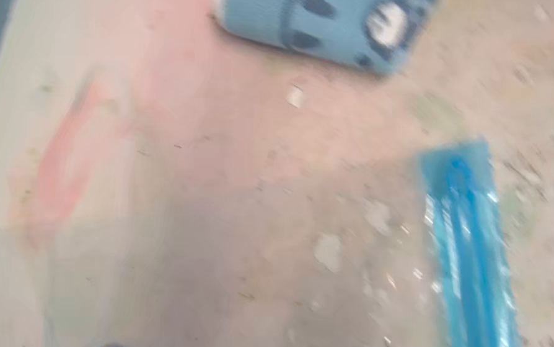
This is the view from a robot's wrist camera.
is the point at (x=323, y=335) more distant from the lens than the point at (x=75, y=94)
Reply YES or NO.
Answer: NO.
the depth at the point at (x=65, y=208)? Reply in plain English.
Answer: The picture puts the point at (x=65, y=208) at a depth of 0.363 metres.
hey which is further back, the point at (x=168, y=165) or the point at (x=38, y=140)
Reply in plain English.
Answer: Seen from the camera, of the point at (x=168, y=165) and the point at (x=38, y=140) the further one is the point at (x=38, y=140).
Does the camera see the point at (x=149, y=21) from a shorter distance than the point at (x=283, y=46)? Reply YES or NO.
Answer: NO.
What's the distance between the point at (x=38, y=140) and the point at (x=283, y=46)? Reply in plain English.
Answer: The point at (x=38, y=140) and the point at (x=283, y=46) sit about 0.275 metres from each other.
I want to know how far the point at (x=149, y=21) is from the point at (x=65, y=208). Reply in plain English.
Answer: The direct distance between the point at (x=149, y=21) and the point at (x=65, y=208) works out to 0.178 metres.
